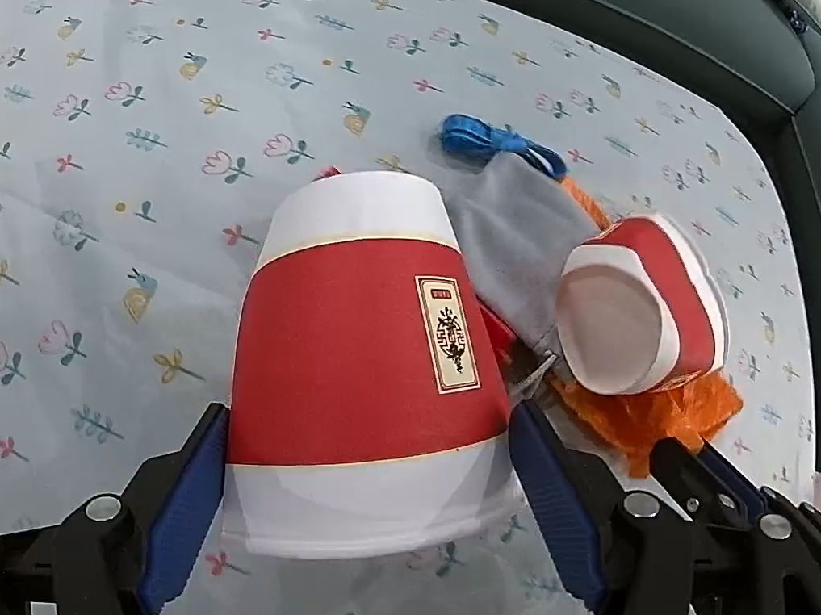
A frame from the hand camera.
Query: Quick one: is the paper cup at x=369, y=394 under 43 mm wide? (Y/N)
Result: N
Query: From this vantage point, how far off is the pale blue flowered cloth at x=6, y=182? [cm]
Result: 20
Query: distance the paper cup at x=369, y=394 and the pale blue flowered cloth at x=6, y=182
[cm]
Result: 22
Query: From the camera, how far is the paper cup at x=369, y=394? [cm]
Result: 10
